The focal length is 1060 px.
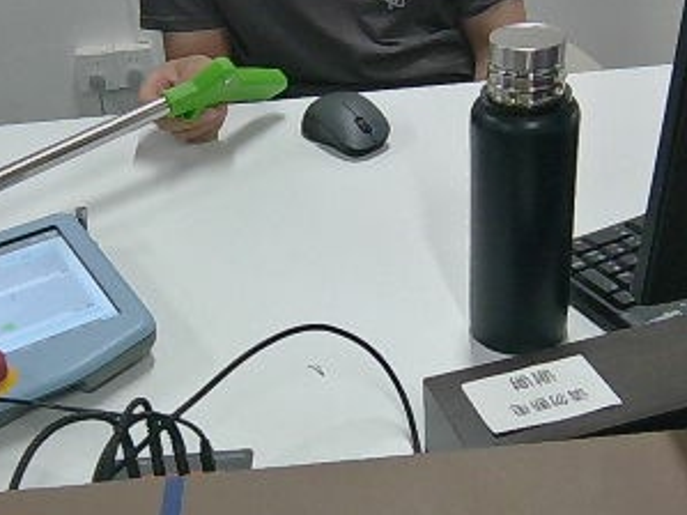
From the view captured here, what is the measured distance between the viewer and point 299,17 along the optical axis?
1348 mm

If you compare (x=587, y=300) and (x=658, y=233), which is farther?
(x=587, y=300)

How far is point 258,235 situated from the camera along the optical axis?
0.922 metres

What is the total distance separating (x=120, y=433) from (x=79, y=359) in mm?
154

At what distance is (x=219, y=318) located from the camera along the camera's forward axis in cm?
81.8

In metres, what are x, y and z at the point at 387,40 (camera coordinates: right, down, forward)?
(0.056, -0.278, 1.372)

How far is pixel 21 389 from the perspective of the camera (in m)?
0.710

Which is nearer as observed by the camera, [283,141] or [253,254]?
[253,254]

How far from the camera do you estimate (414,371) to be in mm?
751

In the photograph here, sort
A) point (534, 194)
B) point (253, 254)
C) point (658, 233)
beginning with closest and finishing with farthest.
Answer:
point (658, 233) → point (534, 194) → point (253, 254)

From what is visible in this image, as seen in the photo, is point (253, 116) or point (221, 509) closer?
point (221, 509)

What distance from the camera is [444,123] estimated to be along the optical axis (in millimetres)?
1091

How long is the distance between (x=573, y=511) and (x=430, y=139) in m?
0.618

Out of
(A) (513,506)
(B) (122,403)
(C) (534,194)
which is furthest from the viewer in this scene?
(B) (122,403)

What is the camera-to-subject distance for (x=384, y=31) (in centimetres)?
136.5

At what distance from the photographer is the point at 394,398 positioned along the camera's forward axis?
72.8 centimetres

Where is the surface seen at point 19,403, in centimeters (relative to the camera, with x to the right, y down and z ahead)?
(-21.5, 9.7, 69.8)

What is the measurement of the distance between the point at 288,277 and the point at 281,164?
0.667 ft

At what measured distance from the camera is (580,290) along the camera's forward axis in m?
0.797

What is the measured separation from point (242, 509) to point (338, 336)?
0.294m

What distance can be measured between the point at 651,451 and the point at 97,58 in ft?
6.757

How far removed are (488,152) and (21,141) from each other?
62.1cm

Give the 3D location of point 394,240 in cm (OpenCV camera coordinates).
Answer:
(4.3, -1.4, 90.1)
